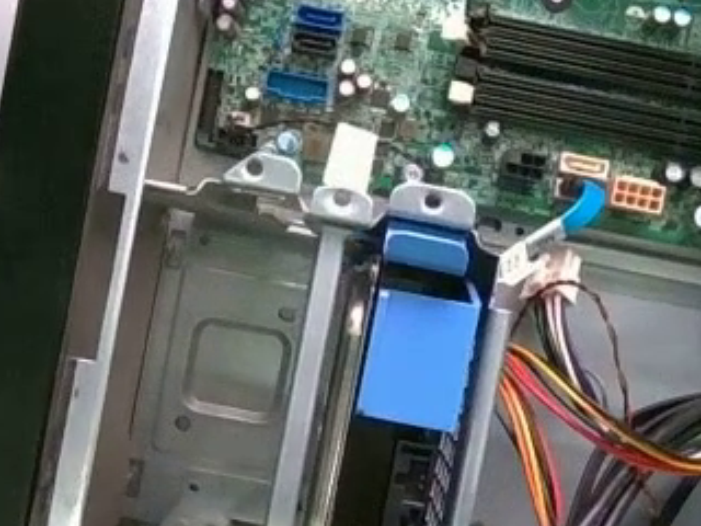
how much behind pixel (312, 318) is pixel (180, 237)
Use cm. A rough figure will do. 15 centimeters
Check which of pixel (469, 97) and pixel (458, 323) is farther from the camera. pixel (469, 97)
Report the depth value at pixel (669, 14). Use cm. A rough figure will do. 31 centimeters
